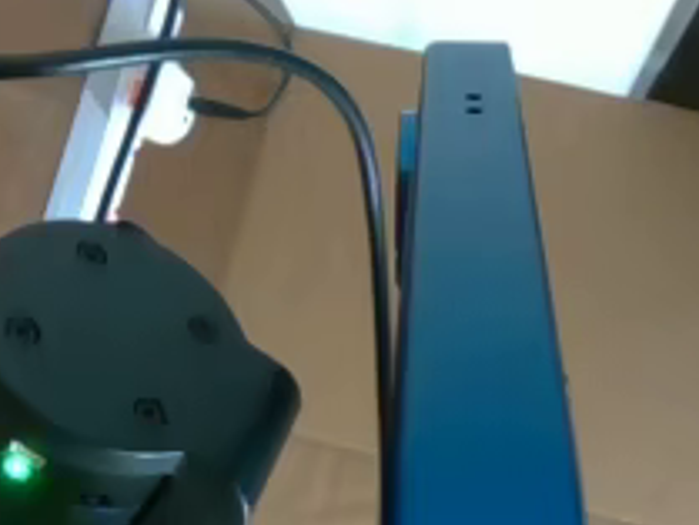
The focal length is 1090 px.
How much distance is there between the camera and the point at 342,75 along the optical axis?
3.598ft

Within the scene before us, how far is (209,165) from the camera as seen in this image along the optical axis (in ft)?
3.165

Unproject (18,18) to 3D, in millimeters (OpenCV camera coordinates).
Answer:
(-173, -129, 584)

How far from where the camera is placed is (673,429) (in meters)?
1.003

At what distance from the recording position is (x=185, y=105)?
0.709m

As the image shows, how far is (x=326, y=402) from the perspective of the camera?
3.505ft

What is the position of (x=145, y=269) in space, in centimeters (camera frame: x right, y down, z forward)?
(-4.0, 0.1, 22.3)

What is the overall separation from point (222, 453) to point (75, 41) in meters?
0.501

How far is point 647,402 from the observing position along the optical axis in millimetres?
1009

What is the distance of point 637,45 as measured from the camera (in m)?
0.919

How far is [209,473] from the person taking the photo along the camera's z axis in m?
0.203

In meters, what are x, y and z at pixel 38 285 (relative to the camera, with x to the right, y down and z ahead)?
(-0.057, 0.004, 0.208)

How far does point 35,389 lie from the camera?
0.635 ft
